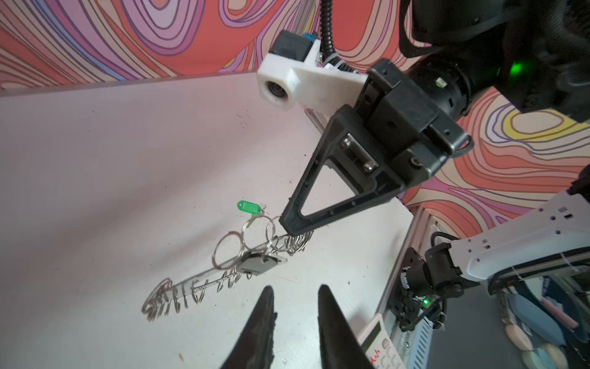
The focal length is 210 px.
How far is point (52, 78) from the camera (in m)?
0.404
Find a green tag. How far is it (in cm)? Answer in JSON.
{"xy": [246, 206], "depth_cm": 43.2}
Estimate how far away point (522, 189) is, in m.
0.548
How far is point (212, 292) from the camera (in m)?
0.326
